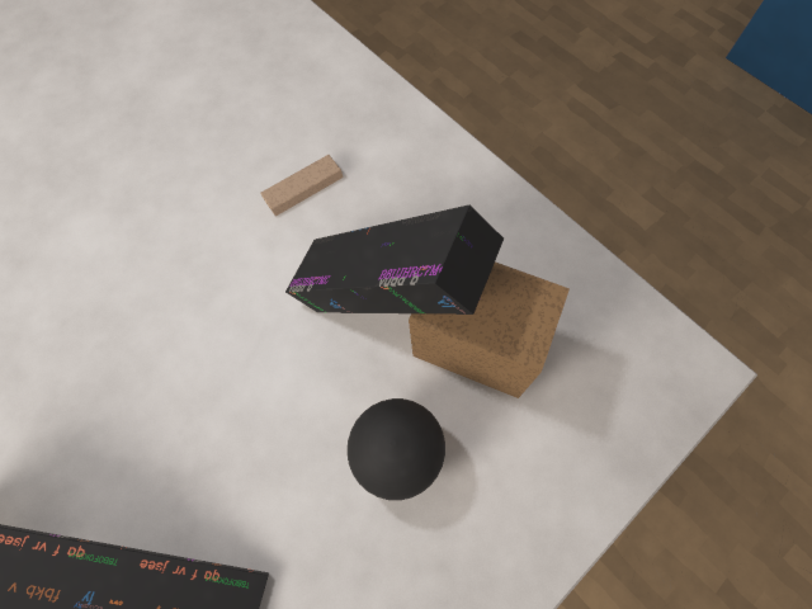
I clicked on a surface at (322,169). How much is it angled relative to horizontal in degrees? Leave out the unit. 1
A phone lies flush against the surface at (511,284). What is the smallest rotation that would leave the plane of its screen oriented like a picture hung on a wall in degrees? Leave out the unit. 90
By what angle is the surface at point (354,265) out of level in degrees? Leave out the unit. 45
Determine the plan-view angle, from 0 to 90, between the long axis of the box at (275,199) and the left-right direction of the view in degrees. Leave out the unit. 34
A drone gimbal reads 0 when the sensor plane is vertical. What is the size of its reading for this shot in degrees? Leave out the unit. 69
